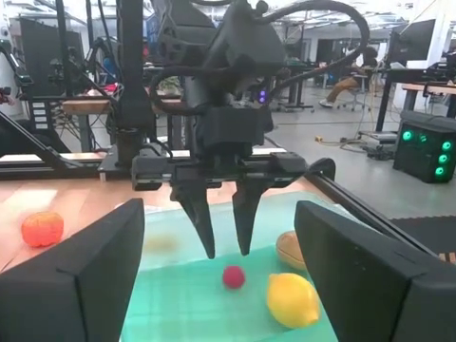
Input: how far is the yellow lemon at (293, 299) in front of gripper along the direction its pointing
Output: 10.8 cm
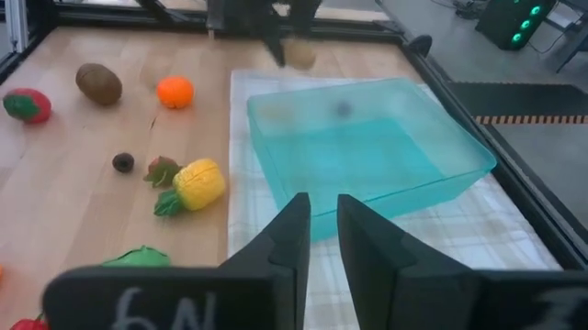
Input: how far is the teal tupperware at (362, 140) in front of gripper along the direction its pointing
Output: 33.1 cm
